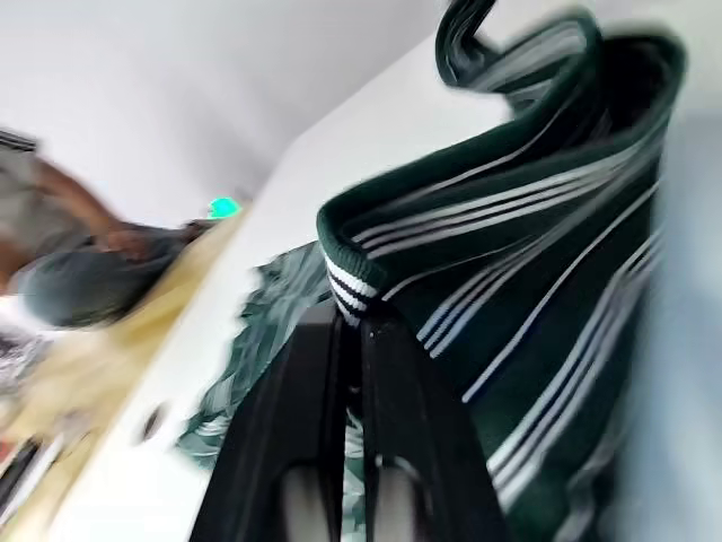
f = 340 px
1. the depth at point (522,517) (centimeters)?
Looks like 11.7 centimeters.
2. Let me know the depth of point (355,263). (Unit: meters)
The camera is 0.083 meters from point (355,263).
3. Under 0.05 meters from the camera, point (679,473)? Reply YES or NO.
NO
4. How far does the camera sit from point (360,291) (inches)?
Its depth is about 3.2 inches.
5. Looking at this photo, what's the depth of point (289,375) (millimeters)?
65 millimeters from the camera.
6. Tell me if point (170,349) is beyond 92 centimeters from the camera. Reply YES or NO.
NO
